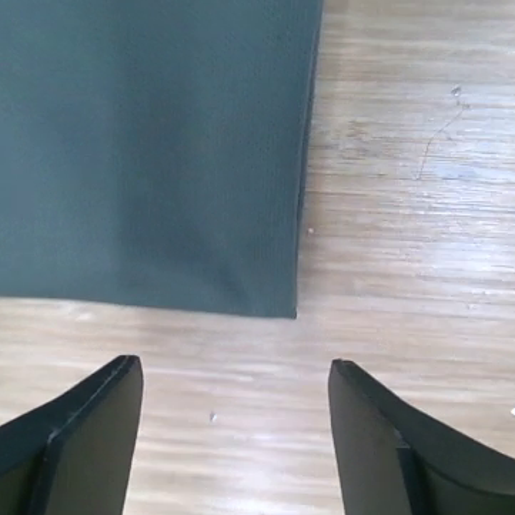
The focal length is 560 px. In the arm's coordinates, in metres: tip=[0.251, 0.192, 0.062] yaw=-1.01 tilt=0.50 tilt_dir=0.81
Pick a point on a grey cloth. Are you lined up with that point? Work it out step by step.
Grey cloth: pixel (47, 130)
Spot straight below the gripper: (252, 305)
Error right in the picture ≈ -0.066 m
Error up in the picture ≈ 0.057 m
Picture right, in the arm's axes = (cos(yaw), sin(yaw)) = (cos(-1.01), sin(-1.01)) = (0.532, -0.847)
Picture up, in the arm's axes = (-sin(yaw), cos(yaw)) = (0.847, 0.532)
Move = error right × picture right + error up × picture up = -0.066 × (0.532, -0.847) + 0.057 × (0.847, 0.532) = (0.013, 0.086) m
Goal = tip + move = (0.251, 0.192) + (0.013, 0.086) = (0.264, 0.278) m
Distance to move = √(0.013² + 0.086²) = 0.087 m
Lined up (within 0.02 m)? 0.087 ≥ 0.02, so no
